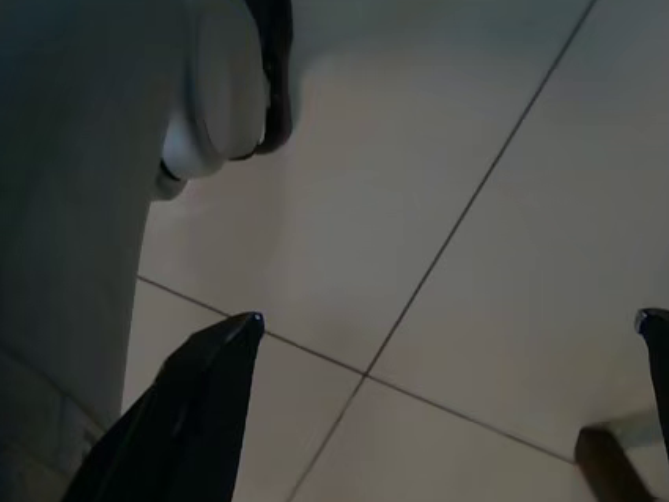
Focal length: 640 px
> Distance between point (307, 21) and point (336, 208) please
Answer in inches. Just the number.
6.5
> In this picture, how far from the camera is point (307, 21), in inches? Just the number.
20.6
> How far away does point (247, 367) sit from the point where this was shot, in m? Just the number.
0.106
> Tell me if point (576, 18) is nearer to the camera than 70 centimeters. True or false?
True
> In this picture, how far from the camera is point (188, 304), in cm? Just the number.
62.9
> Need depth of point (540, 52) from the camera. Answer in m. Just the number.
0.522
